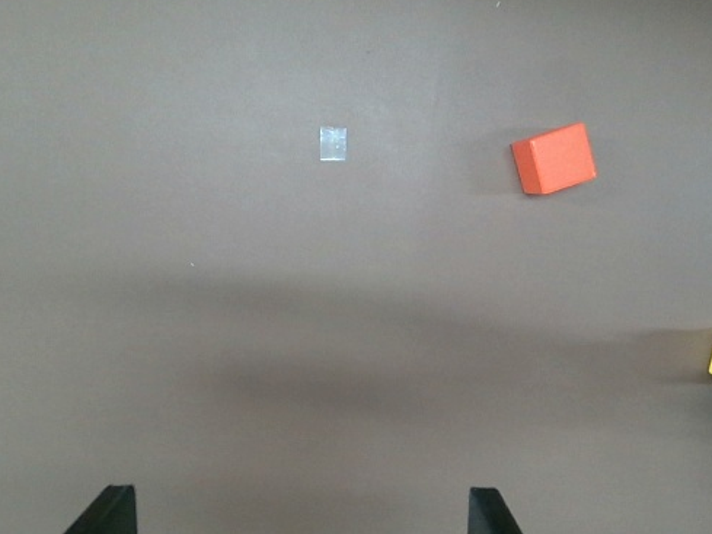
the orange-red cube at pixel (556, 157) offset from the fingertips along pointing direction: 32.5 centimeters
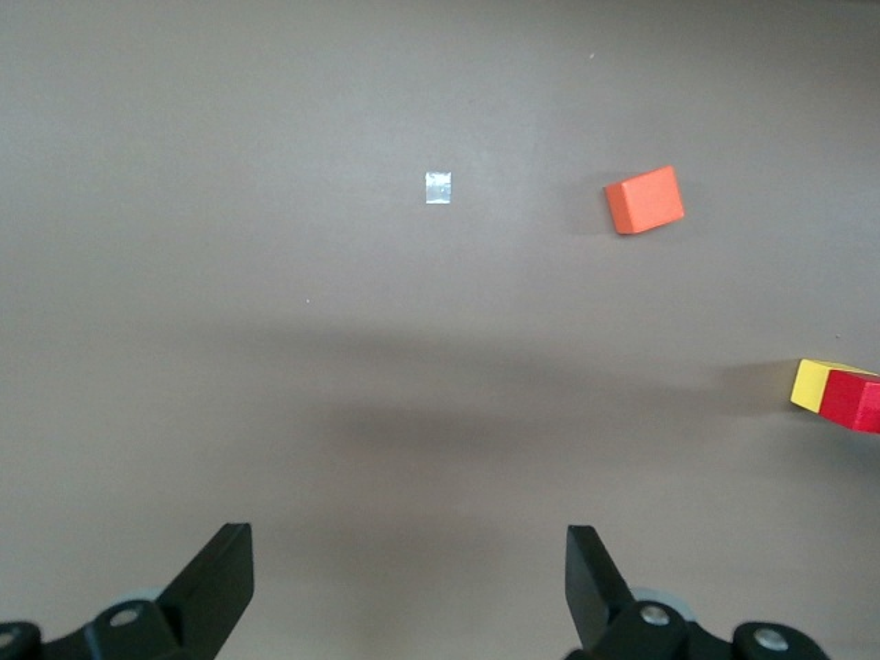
the orange-red cube at pixel (646, 200) offset from the fingertips along pointing direction: 33.2 centimeters
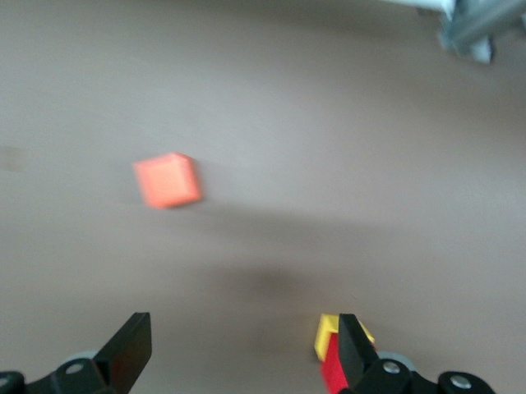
the red block at pixel (333, 375) offset from the fingertips along pointing direction: 16.4 centimeters
